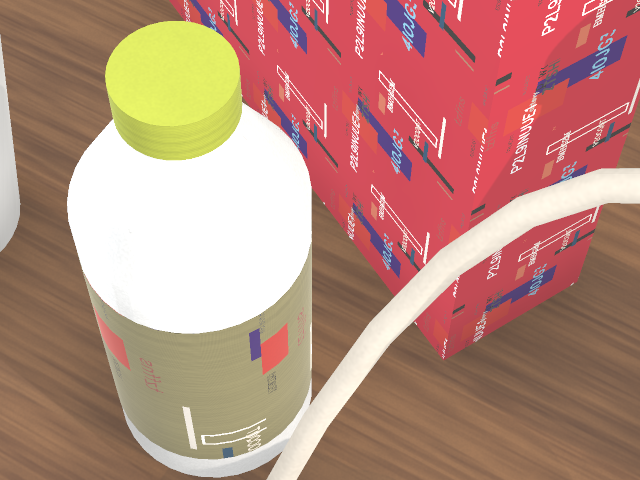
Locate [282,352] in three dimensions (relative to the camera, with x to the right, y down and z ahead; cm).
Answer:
(-1.0, 3.1, 37.0)

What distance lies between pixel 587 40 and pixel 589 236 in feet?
0.384

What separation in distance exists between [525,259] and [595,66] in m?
0.090

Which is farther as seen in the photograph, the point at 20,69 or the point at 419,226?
the point at 20,69

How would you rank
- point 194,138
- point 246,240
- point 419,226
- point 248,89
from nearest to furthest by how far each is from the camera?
point 194,138 < point 246,240 < point 419,226 < point 248,89

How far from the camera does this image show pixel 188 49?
0.302 meters

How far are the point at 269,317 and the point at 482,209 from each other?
6.8 cm

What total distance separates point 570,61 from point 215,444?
0.513ft

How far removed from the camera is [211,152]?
0.307 meters

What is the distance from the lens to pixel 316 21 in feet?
1.309

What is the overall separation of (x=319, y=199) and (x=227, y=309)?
151mm

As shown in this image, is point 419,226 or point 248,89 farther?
point 248,89

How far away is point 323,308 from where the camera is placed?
454 millimetres

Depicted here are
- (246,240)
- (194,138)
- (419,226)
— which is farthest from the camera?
(419,226)

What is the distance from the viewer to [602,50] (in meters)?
0.336

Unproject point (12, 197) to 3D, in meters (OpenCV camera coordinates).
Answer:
(-0.104, -0.014, 0.454)

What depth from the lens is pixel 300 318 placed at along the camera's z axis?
36.8 cm

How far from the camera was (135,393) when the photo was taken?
385 millimetres

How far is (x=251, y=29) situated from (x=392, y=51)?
10.5cm

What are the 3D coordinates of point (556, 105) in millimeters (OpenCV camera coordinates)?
(61, -35, 345)

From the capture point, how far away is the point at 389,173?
406mm

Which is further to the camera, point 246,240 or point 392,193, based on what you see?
point 392,193

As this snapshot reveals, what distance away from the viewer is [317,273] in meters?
0.461
